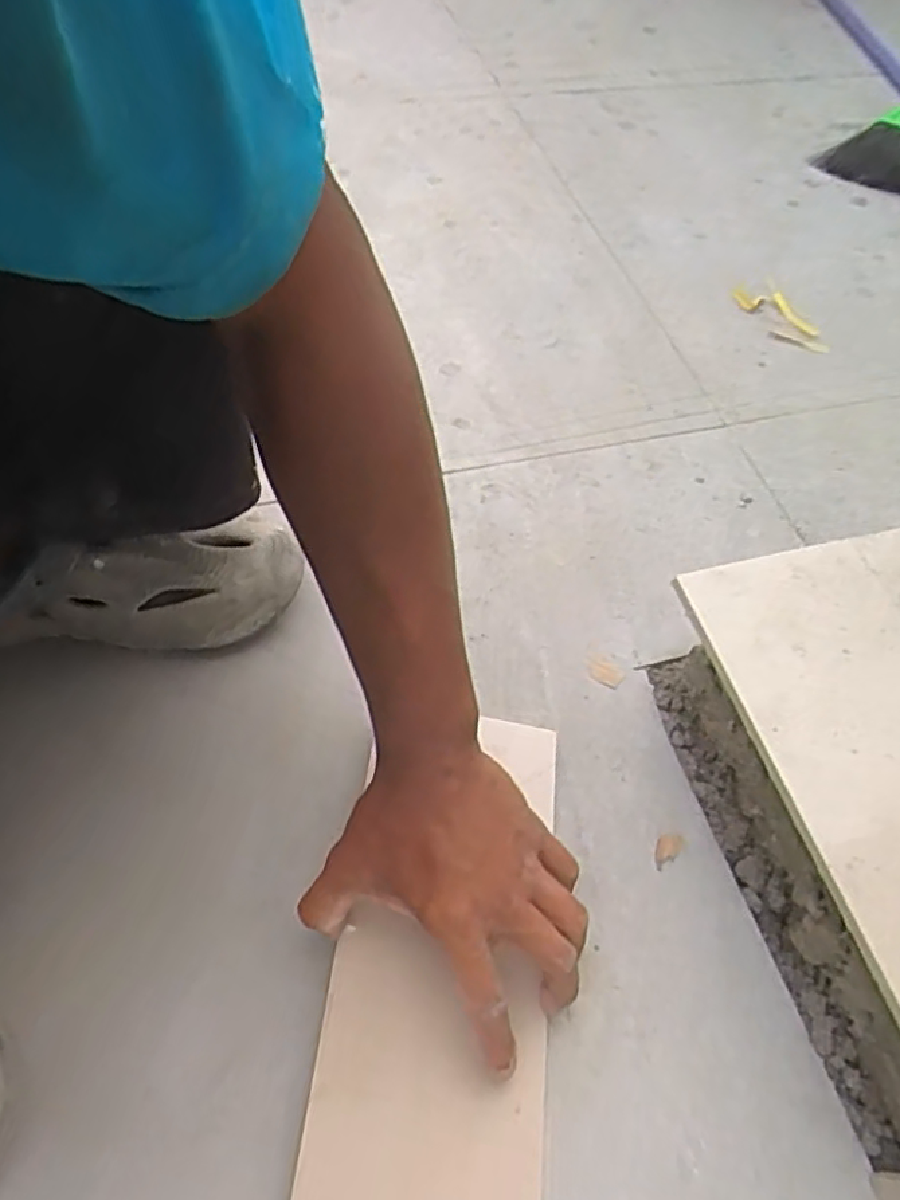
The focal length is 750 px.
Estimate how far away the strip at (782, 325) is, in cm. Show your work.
Edges: (733, 293), (828, 349)
Real span ≈ 11.2 cm
Apparent span = √((828 - 733)² + (349 - 293)²) = 110 px
Depth = focal length · real span / apparent span = 750 · 11.2 / 110 = 76.4 cm
